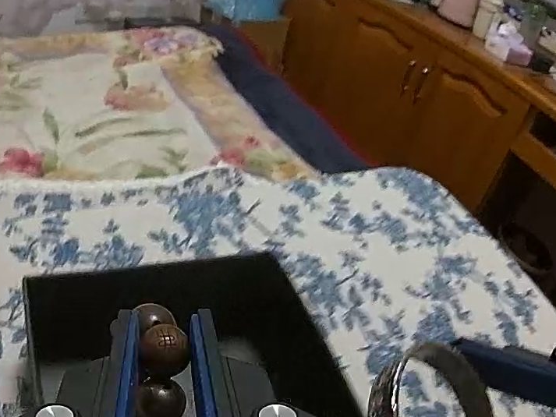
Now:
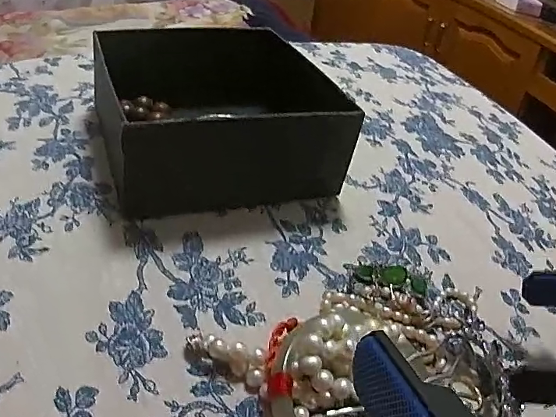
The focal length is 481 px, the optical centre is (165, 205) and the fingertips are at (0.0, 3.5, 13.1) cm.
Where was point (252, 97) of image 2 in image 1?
[234, 324]
